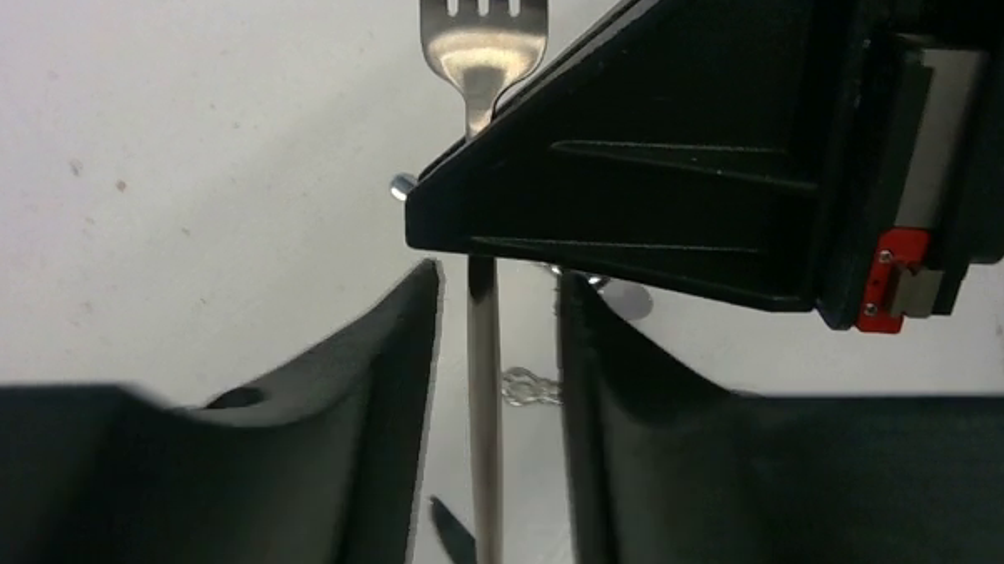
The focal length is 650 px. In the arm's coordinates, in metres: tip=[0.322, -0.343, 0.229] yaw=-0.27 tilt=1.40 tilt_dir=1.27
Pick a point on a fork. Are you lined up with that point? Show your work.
Fork: pixel (486, 50)
Where the gripper would land if it went straight down: (428, 466)
Gap right in the image ~ -0.008 m (measured parallel to the ground, though from here the point appears right of the landing spot)
Gap up in the image ~ 0.041 m
Image right, in the arm's axes = (cos(yaw), sin(yaw)) = (cos(-0.27), sin(-0.27)) = (0.964, -0.267)
Image up, in the arm's axes = (-sin(yaw), cos(yaw)) = (0.267, 0.964)
Move = gap right * image right + gap up * image up = -0.008 * (0.964, -0.267) + 0.041 * (0.267, 0.964) = (0.003, 0.042) m
Target = tip + move = (0.322, -0.343) + (0.003, 0.042) = (0.325, -0.301) m
Distance to move = sqrt(0.003**2 + 0.042**2) = 0.042 m
Lined up (within 0.02 m)? 0.042 >= 0.02, so no
